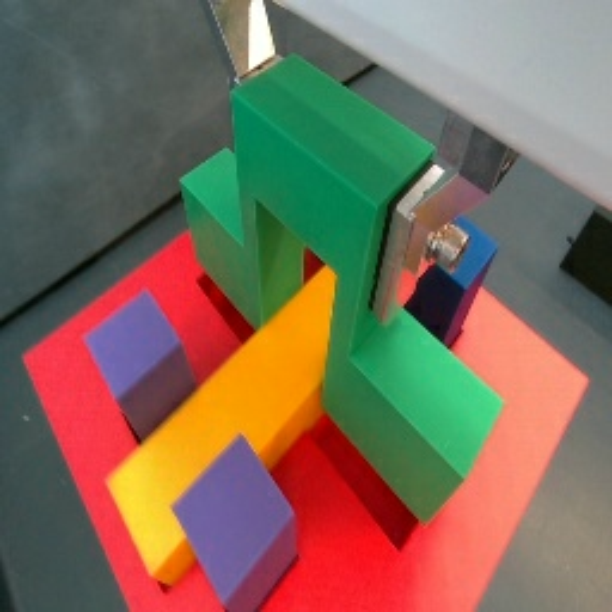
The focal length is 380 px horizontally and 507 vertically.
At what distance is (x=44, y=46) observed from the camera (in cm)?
29.0

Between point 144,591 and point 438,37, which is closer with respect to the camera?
point 438,37

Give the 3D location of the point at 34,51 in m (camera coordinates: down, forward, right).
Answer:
(-0.149, 0.287, -0.204)

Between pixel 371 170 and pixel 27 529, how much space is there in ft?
0.82

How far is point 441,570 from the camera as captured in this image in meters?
0.17

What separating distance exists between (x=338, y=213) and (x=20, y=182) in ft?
0.95

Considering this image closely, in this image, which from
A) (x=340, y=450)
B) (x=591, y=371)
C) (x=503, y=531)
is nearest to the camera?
(x=503, y=531)

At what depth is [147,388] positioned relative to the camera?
15.2 centimetres

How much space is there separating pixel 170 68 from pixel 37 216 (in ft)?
0.49

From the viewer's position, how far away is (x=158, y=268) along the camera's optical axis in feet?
0.80

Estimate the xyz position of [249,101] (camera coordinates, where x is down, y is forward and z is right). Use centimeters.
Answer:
(-5.3, 12.7, -1.7)

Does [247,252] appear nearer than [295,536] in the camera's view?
No

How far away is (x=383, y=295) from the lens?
0.13m

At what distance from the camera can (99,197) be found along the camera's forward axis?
0.32 metres

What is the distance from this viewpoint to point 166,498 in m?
0.15

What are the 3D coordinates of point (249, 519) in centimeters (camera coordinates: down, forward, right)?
(5.2, 12.3, -1.6)

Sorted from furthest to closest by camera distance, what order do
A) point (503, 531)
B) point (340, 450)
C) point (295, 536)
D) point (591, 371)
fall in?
point (591, 371), point (340, 450), point (503, 531), point (295, 536)

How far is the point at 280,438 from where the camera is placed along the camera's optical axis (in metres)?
0.17

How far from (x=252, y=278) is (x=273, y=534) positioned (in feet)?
0.30

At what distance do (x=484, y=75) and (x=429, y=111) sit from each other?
1.324 ft

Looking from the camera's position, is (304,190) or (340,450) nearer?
(304,190)

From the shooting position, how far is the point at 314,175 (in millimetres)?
117

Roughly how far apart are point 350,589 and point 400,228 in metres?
0.12
